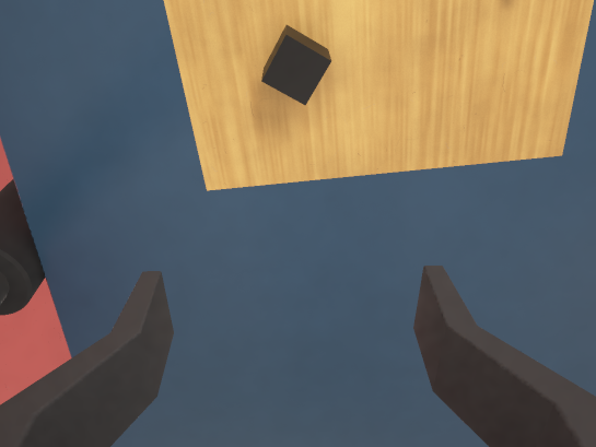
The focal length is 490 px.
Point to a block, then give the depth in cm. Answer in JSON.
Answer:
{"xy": [295, 65], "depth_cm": 33.8}

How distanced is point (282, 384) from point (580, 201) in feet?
1.185

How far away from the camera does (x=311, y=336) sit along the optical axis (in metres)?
0.526

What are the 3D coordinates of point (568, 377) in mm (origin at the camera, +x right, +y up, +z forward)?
(309, -177, 567)

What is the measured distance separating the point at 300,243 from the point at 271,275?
0.157 ft

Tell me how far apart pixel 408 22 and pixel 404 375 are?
381mm

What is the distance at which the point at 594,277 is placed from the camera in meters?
0.489

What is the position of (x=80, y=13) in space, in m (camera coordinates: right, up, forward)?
(-0.158, 0.152, 0.352)

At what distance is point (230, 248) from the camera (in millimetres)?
464

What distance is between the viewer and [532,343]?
0.537 m

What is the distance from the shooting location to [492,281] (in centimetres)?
49.0

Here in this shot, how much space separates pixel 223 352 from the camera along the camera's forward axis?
1.763 ft

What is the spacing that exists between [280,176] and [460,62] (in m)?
0.168

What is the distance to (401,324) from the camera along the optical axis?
51.9 cm

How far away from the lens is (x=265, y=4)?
35.1 cm
